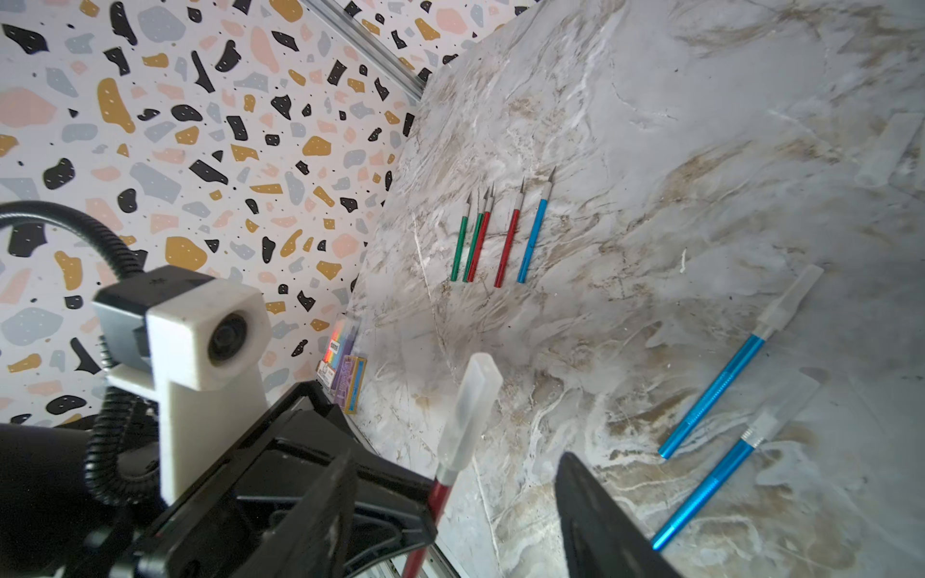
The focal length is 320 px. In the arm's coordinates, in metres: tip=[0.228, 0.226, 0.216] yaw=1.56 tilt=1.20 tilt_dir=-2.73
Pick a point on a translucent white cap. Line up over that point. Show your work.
Translucent white cap: at (483, 380)
Going straight down, the gripper lands at: (681, 490)
Error right in the picture ~ 0.013 m (as if seen from straight overhead; perspective puts the point's pixel left of the landing spot)
Error up in the picture ~ 0.022 m
Picture right, in the arm's axes = (cos(yaw), sin(yaw)) = (cos(1.56), sin(1.56)) = (0.011, 1.000)
Picture up, in the arm's axes = (-sin(yaw), cos(yaw)) = (-1.000, 0.011)
Move = error right * picture right + error up * picture up = 0.013 * (0.011, 1.000) + 0.022 * (-1.000, 0.011) = (-0.022, 0.013) m
Target = tip + move = (0.228, 0.226) + (-0.022, 0.013) = (0.206, 0.239) m
Length of the move = sqrt((-0.022)**2 + 0.013**2) = 0.026 m
Lined up before the move (within 0.02 m)? 0.026 >= 0.02, so no
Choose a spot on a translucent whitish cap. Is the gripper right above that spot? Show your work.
Translucent whitish cap: at (778, 311)
Going straight down, the gripper lands at: (681, 490)
Error right in the picture ~ 0.084 m
Error up in the picture ~ 0.086 m
Picture right, in the arm's axes = (cos(yaw), sin(yaw)) = (cos(1.56), sin(1.56)) = (0.011, 1.000)
Picture up, in the arm's axes = (-sin(yaw), cos(yaw)) = (-1.000, 0.011)
Move = error right * picture right + error up * picture up = 0.084 * (0.011, 1.000) + 0.086 * (-1.000, 0.011) = (-0.085, 0.085) m
Target = tip + move = (0.228, 0.226) + (-0.085, 0.085) = (0.143, 0.311) m
Length of the move = sqrt((-0.085)**2 + 0.085**2) = 0.120 m
Lined up (within 0.02 m)? 0.120 >= 0.02, so no
